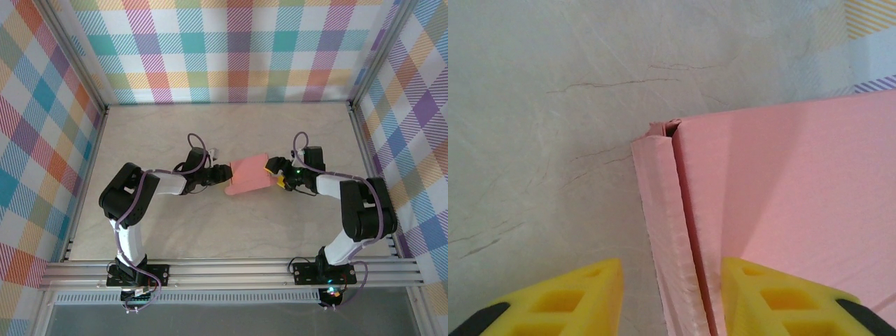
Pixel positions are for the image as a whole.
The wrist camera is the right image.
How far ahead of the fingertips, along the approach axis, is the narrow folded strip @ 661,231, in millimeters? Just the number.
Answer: 14
